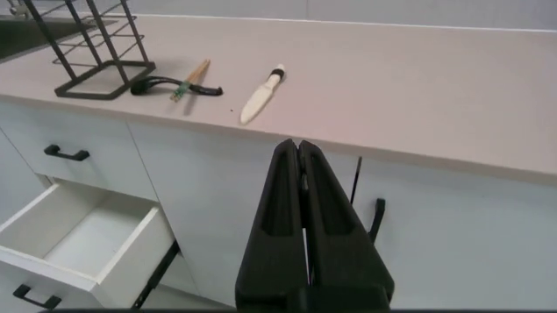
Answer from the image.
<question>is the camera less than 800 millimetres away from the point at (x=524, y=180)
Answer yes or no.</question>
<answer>yes</answer>
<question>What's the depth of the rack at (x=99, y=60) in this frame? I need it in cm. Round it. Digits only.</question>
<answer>60</answer>
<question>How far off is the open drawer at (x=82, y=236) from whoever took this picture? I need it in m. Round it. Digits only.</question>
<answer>0.76</answer>
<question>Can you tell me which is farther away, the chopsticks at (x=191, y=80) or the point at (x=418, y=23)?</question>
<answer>point at (x=418, y=23)</answer>
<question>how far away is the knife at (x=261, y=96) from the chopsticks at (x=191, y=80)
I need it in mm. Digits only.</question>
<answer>136</answer>
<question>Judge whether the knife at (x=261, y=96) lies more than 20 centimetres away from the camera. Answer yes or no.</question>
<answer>yes</answer>
